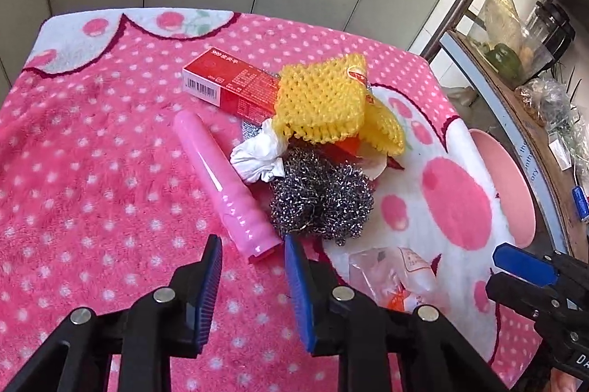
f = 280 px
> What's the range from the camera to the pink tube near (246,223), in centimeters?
about 14.9cm
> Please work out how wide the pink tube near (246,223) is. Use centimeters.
about 2.1cm
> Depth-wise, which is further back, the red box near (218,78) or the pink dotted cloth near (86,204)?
the red box
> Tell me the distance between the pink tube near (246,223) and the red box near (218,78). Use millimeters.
about 105mm
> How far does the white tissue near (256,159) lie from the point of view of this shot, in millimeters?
about 164mm
